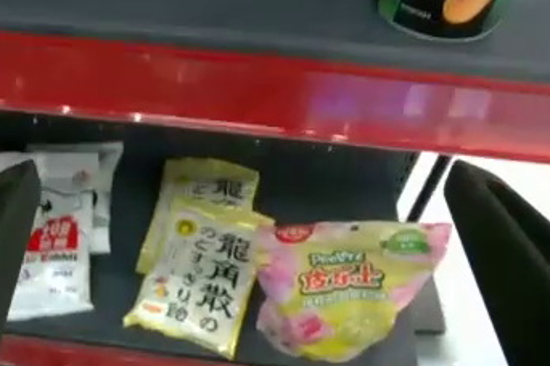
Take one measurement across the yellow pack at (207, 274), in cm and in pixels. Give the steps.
True span ≈ 11.8 cm
Opposite edges: (157, 258), (250, 288)
Apparent span = √((250 − 157)² + (288 − 258)²) = 98 px
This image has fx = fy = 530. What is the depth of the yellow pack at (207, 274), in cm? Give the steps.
Distance = focal length × true span ÷ apparent span = 530 × 11.8 ÷ 98 = 63.8 cm
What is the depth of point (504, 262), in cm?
10.1
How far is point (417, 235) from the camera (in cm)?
46.4
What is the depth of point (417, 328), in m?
1.134
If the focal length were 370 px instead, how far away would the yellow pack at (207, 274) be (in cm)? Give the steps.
Distance = focal length × true span ÷ apparent span = 370 × 11.8 ÷ 98 = 44.6 cm
